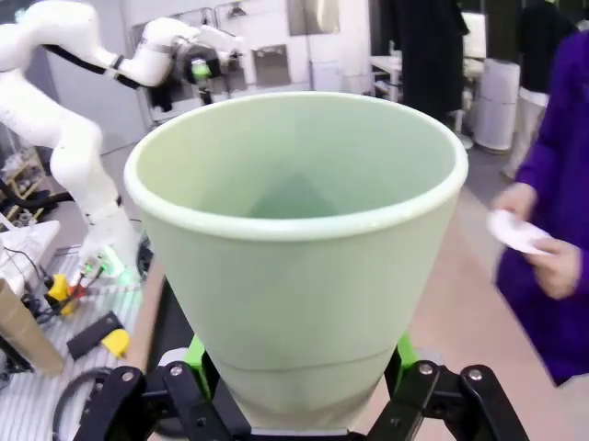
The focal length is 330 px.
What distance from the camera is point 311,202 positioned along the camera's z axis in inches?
4.93

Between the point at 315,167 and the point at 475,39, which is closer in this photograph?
the point at 315,167

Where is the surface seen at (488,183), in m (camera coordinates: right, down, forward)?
(1.476, -0.362, 2.321)

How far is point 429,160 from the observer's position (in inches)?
3.37

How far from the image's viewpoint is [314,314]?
0.06 m

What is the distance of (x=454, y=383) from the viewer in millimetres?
89

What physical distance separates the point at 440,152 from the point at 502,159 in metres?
3.18

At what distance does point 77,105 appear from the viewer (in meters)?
3.31

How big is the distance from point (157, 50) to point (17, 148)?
3307mm

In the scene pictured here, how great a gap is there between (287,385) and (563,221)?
1.842ft

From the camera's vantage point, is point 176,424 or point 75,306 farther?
point 75,306

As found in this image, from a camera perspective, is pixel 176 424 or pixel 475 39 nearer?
pixel 176 424

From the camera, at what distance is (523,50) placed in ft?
5.68

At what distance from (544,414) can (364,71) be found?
14.101ft

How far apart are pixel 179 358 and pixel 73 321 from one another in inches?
31.79

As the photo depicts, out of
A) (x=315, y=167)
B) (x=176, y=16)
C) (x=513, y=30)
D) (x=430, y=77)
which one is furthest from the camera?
(x=513, y=30)

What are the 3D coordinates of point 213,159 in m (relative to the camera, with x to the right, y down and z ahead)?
(-0.028, -0.023, 0.106)

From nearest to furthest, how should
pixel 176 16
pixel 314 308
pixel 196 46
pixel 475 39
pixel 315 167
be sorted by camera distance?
1. pixel 314 308
2. pixel 315 167
3. pixel 196 46
4. pixel 475 39
5. pixel 176 16

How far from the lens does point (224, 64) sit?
0.65m

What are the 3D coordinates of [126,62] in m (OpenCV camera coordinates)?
(-0.420, -0.404, 0.664)

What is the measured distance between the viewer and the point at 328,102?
107mm

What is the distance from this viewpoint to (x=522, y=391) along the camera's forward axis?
32.6 centimetres

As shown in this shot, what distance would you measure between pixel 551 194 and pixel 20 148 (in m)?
4.13
